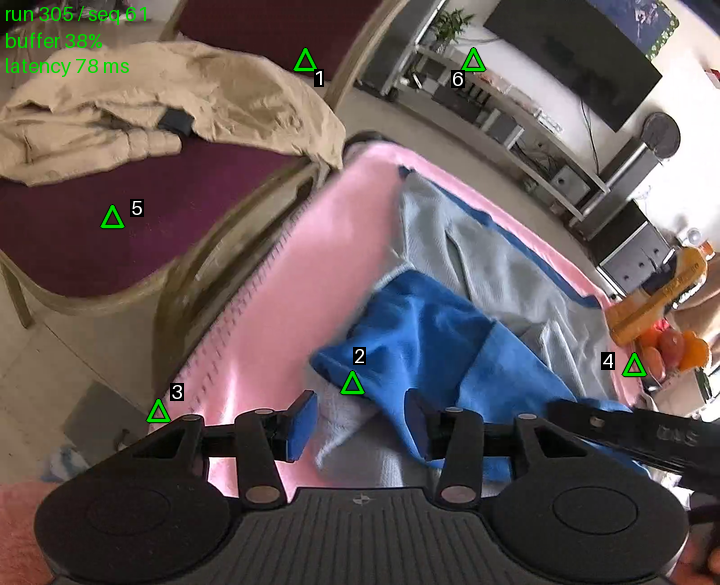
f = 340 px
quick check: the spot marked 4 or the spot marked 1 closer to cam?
The spot marked 1.
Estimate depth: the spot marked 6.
Approximately 1650 millimeters.
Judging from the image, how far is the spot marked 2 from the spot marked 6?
It's about 2389 millimeters.
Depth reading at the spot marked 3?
Estimated at 172 millimeters.
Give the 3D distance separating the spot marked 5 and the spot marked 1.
Somewhere around 360 millimeters.
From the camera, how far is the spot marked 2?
Close to 201 millimeters.
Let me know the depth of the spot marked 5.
Somewhere near 169 millimeters.
